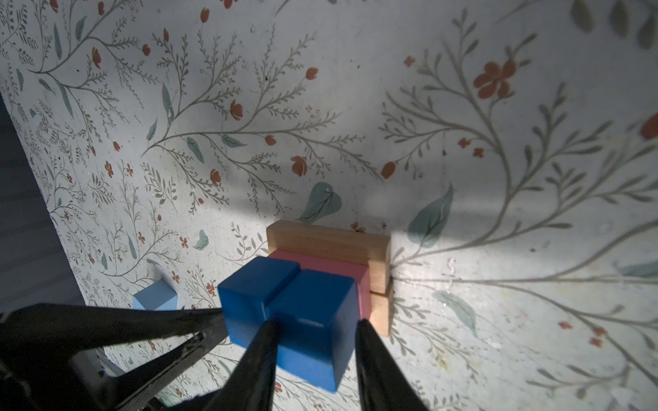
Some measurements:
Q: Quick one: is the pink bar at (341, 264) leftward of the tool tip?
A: No
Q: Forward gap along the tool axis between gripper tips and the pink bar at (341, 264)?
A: 32 mm
